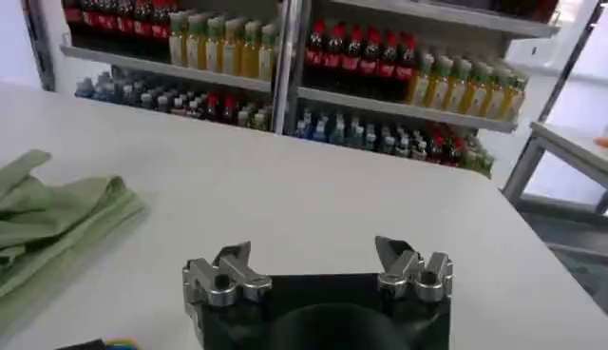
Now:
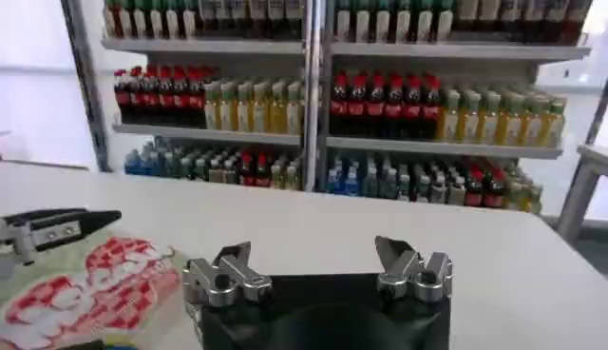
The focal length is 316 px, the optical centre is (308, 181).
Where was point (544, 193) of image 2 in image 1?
[495, 164]
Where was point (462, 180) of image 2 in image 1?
[424, 144]
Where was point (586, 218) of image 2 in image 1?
[525, 191]
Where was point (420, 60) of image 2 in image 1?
[399, 17]
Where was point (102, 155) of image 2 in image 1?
[47, 78]
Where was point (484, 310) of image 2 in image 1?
[428, 252]
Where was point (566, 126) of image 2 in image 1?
[524, 103]
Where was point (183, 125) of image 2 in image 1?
[145, 56]
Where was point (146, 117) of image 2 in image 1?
[101, 42]
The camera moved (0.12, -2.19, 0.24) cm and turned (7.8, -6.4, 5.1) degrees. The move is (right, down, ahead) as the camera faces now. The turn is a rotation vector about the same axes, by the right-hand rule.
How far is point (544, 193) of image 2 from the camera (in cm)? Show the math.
In image 1: (495, 164)
Lens distortion: small
Corrected for the turn = (495, 164) rotated by (-7.8, 6.4, -5.1) degrees = (545, 188)
Shift in y = 188 − 193 = -5 px, too small to triangulate
Depth ≈ 164.6 cm
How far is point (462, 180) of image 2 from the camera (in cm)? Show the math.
In image 1: (424, 144)
Lens distortion: small
Corrected for the turn = (424, 144) rotated by (-7.8, 6.4, -5.1) degrees = (463, 174)
Shift in y = 174 − 180 = -6 px, too small to triangulate
Depth ≈ 127.8 cm
